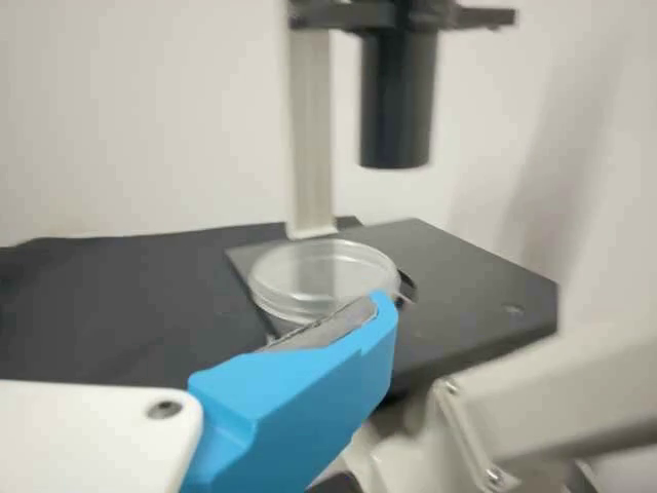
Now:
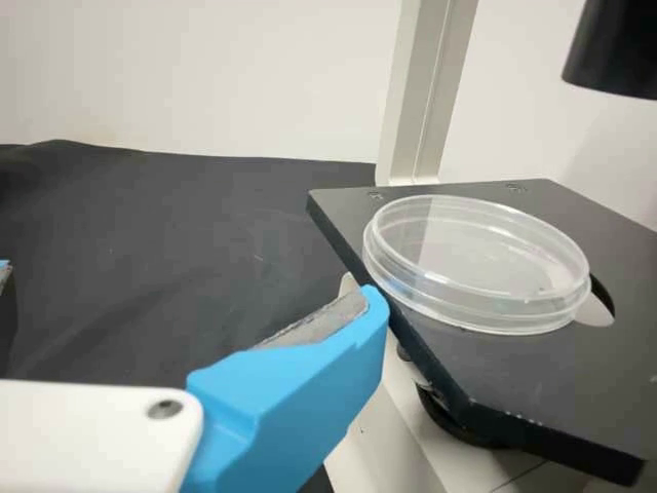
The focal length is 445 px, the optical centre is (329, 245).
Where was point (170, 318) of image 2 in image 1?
[147, 373]
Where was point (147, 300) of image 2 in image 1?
[125, 362]
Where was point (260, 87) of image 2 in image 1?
[212, 164]
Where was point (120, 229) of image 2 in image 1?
[97, 307]
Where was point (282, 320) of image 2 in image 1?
hidden
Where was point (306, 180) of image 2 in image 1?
[264, 237]
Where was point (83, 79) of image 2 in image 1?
[53, 182]
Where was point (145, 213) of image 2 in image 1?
[119, 289]
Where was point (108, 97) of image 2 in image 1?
[76, 193]
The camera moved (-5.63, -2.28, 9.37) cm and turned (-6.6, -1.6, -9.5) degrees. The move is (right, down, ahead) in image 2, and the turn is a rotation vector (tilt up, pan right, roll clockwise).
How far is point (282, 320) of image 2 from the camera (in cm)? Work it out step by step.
Same point in image 1: hidden, so can't triangulate
Depth ~ 48.6 cm
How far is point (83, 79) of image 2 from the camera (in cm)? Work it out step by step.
Same point in image 1: (53, 182)
Lens distortion: small
Corrected for the turn = (53, 182) rotated by (6.6, 1.6, 9.5) degrees = (81, 86)
Disparity in y = 86 - 79 = 7 px, too small to triangulate
Depth ~ 88.2 cm
